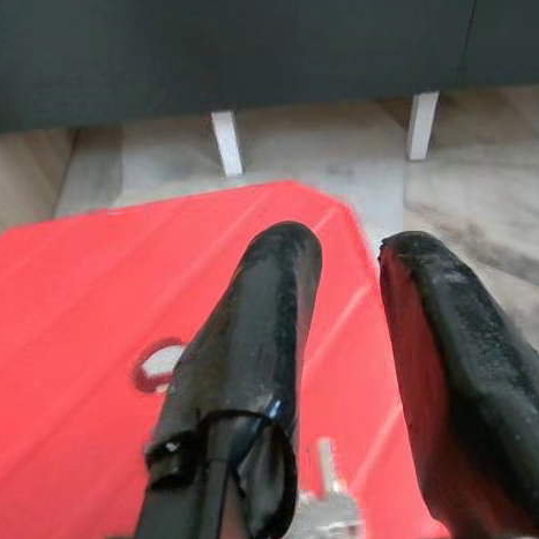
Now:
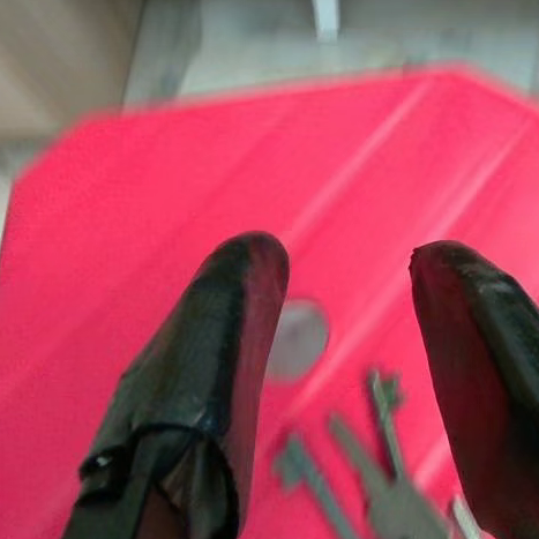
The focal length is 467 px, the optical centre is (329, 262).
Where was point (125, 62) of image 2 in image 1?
[50, 207]
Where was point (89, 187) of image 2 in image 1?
[23, 259]
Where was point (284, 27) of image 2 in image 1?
[196, 171]
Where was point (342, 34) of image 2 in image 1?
[246, 171]
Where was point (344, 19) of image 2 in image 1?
[247, 161]
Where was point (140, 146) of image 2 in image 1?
[64, 229]
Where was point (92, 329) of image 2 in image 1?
[21, 351]
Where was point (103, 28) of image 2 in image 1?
[31, 179]
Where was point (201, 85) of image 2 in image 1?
hidden
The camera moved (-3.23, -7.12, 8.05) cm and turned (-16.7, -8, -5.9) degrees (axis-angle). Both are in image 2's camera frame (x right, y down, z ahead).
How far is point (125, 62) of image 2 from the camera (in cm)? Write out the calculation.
In image 1: (50, 207)
Lens distortion: small
Without the rotation = (50, 207) rotated by (16.7, 8, 5.9) degrees = (127, 43)
Parallax in y = 43 − 62 = -19 px
Pixels from centre = 43 − 262 = -219 px
Depth = (focal length × move down − pixels from centre × move ahead) / parallax = (467 × (-7.12) − (-219) × 8.05) / (-19) = (-3325.04 − (-1762.95)) / (-19) = -1562.09 / (-19) = 82.2 cm
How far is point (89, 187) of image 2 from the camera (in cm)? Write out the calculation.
In image 1: (23, 259)
Lens distortion: small
Without the rotation = (23, 259) rotated by (16.7, 8, 5.9) degrees = (105, 96)
Parallax in y = 96 − 187 = -91 px
Pixels from centre = 96 − 262 = -166 px
Depth = (focal length × move down − pixels from centre × move ahead) / parallax = (467 × (-7.12) − (-166) × 8.05) / (-91) = (-3325.04 − (-1336.3)) / (-91) = -1988.74 / (-91) = 21.9 cm
